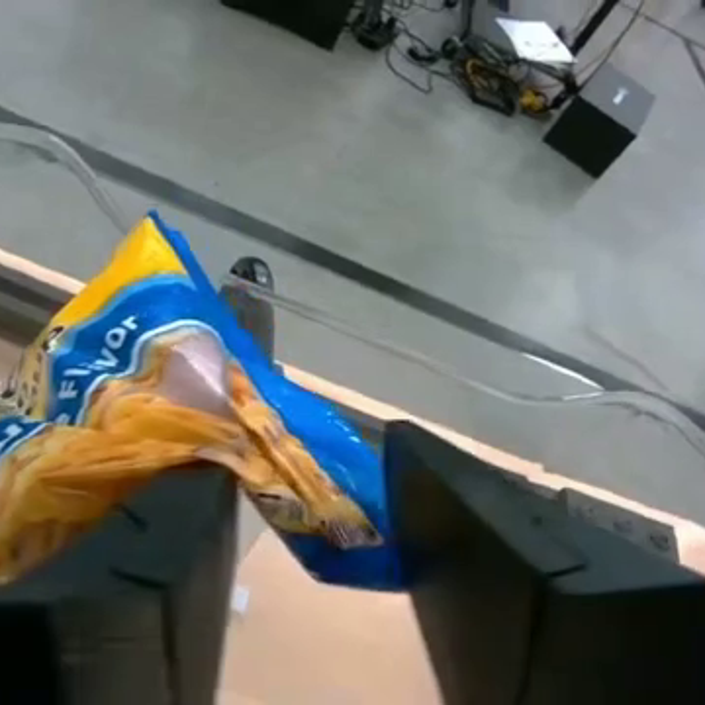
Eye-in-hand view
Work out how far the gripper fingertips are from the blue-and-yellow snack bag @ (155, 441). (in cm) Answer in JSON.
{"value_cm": 3.0}
